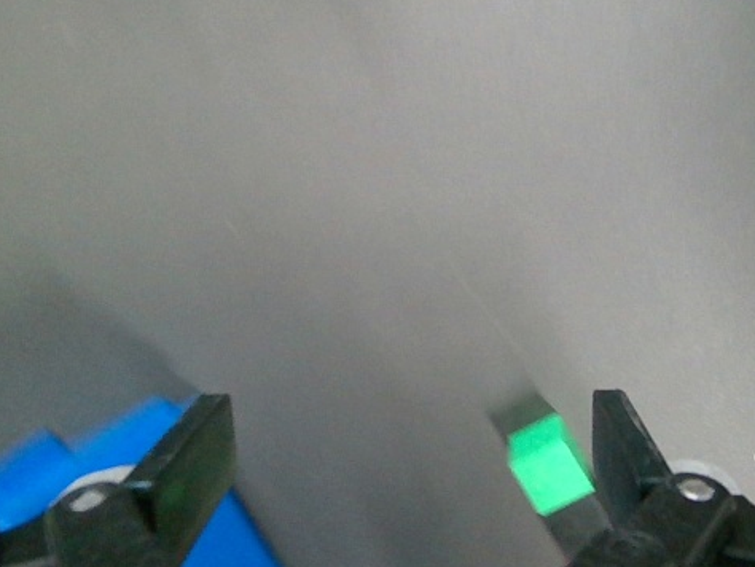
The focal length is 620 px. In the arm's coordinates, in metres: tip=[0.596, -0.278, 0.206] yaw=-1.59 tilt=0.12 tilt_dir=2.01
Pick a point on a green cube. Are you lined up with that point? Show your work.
Green cube: pixel (550, 469)
Going straight down, the gripper lands at: (473, 256)
Offset right in the picture: about 0.044 m
Offset up in the picture: about -0.110 m
Picture right, in the arm's axes = (cos(yaw), sin(yaw)) = (cos(-1.59), sin(-1.59)) = (-0.019, -1.000)
Picture up, in the arm's axes = (-sin(yaw), cos(yaw)) = (1.000, -0.019)
Move = offset right * picture right + offset up * picture up = 0.044 * (-0.019, -1.000) + (-0.110) * (1.000, -0.019) = (-0.111, -0.042) m
New position = tip + move = (0.596, -0.278) + (-0.111, -0.042) = (0.485, -0.320) m
Length of the move = sqrt((-0.111)^2 + (-0.042)^2) = 0.119 m
Lined up (within 0.02 m)? 0.119 >= 0.02, so no
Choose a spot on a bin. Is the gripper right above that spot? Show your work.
Bin: pixel (5, 489)
Going straight down, the gripper lands at: (473, 256)
Offset right in the picture: about -0.219 m
Offset up in the picture: about -0.092 m
Picture right, in the arm's axes = (cos(yaw), sin(yaw)) = (cos(-1.59), sin(-1.59)) = (-0.019, -1.000)
Picture up, in the arm's axes = (-sin(yaw), cos(yaw)) = (1.000, -0.019)
Move = offset right * picture right + offset up * picture up = -0.219 * (-0.019, -1.000) + (-0.092) * (1.000, -0.019) = (-0.088, 0.221) m
New position = tip + move = (0.596, -0.278) + (-0.088, 0.221) = (0.508, -0.057) m
Length of the move = sqrt((-0.088)^2 + 0.221^2) = 0.238 m
Lined up (within 0.02 m)? 0.238 >= 0.02, so no
